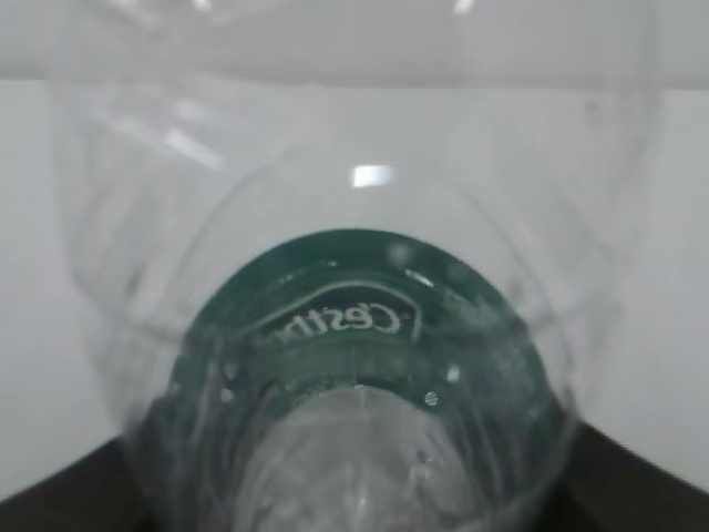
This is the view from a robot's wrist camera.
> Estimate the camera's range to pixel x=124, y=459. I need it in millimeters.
~74 millimeters.
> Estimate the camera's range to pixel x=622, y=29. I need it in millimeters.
~337 millimeters.
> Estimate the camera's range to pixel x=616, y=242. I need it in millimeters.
~218 millimeters.
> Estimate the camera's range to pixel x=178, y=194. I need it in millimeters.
~272 millimeters.
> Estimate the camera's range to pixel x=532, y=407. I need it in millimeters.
~86 millimeters.
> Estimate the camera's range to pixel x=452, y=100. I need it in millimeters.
~344 millimeters.
